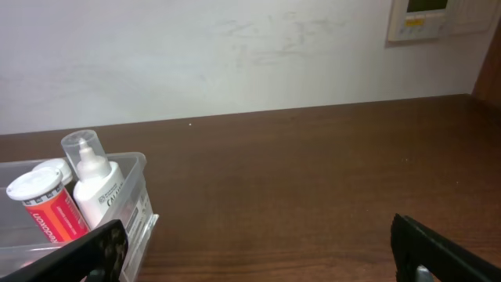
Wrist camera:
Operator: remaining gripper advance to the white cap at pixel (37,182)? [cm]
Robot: About 9.0 cm, forward only.
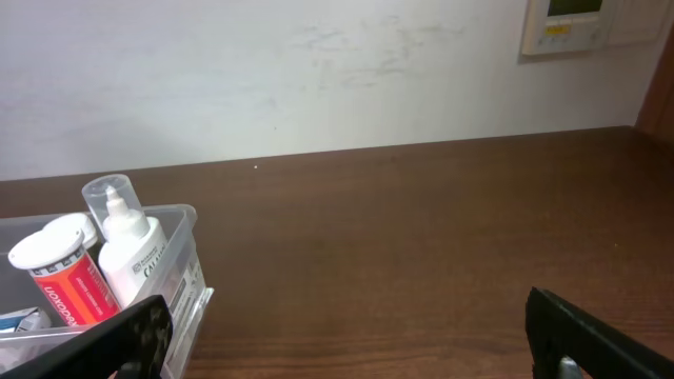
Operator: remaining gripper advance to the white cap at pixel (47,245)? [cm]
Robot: About 9.0 cm, forward only.
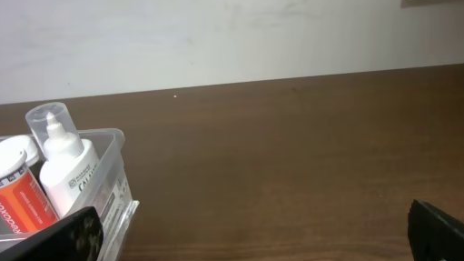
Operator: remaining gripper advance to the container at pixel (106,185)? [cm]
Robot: About 13.4 cm, forward only.
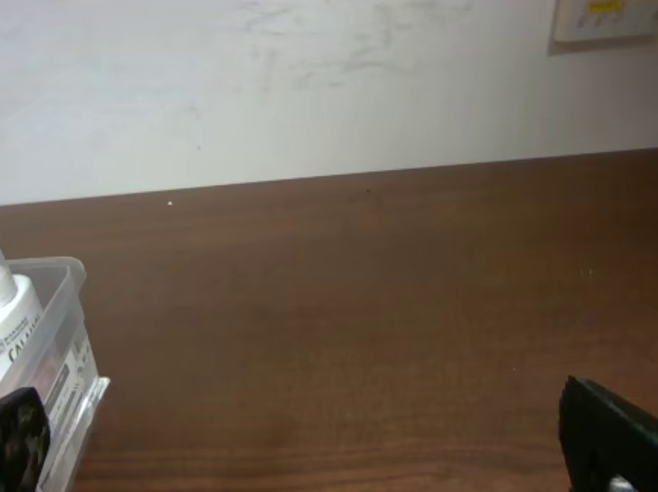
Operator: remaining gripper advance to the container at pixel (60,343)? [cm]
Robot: About 14.1 cm, forward only.
